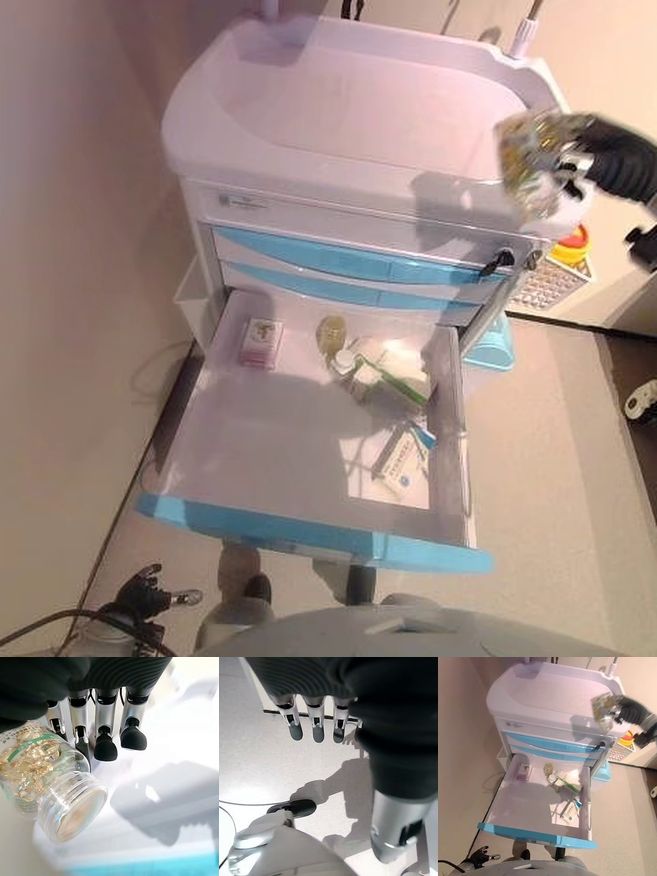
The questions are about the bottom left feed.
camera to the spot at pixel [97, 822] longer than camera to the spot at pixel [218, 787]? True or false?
True.
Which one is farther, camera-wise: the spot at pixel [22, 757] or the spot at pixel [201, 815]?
The spot at pixel [201, 815].
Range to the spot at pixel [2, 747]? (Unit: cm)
7.7 cm.
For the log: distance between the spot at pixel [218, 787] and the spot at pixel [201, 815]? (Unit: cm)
4.1 cm.
